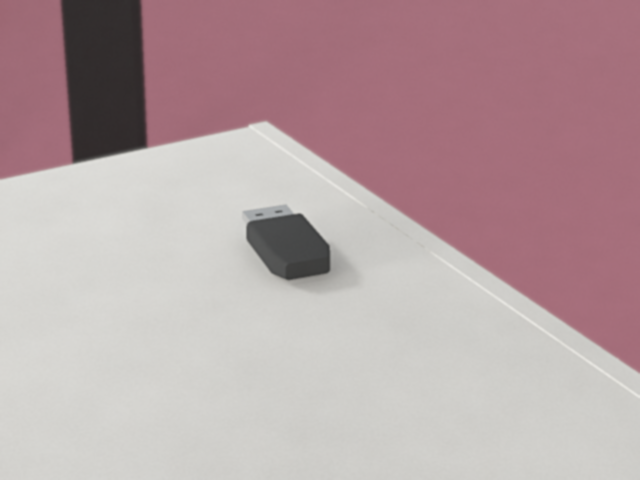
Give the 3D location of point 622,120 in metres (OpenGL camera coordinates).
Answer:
(0.826, 0.326, -3.417)

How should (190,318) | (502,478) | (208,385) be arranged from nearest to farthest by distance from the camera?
(502,478) < (208,385) < (190,318)

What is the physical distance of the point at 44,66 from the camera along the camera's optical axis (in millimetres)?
3675

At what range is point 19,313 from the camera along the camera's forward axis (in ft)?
1.08

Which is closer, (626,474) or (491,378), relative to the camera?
(626,474)

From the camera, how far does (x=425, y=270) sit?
354mm

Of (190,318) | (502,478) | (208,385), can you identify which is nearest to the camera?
(502,478)

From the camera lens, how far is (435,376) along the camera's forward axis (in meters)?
0.31

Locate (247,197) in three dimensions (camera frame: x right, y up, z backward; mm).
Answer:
(-23, 13, -393)

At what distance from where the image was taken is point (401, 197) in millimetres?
2955

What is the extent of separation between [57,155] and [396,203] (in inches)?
34.02

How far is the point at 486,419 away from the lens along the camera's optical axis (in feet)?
0.96

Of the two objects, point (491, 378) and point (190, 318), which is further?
point (190, 318)

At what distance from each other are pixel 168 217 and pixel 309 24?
148.42 inches

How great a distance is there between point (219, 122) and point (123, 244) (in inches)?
117.83

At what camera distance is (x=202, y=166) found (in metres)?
0.41

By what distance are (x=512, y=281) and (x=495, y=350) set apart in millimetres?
2322

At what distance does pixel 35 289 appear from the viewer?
13.35 inches

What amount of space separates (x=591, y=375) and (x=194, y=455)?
10.1 centimetres

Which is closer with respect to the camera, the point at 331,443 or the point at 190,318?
the point at 331,443

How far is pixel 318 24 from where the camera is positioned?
4.09m

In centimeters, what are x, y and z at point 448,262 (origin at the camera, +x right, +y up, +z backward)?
(3.7, -0.6, -35.7)
